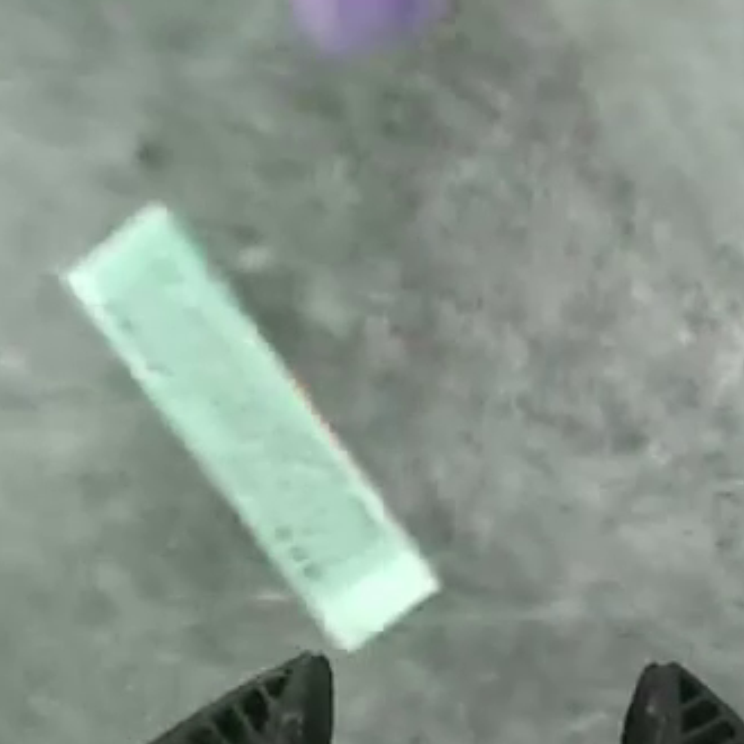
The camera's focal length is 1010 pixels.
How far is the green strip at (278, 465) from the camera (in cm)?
13.9
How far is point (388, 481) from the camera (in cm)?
14.2
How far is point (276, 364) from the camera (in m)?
0.140
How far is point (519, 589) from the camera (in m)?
0.143
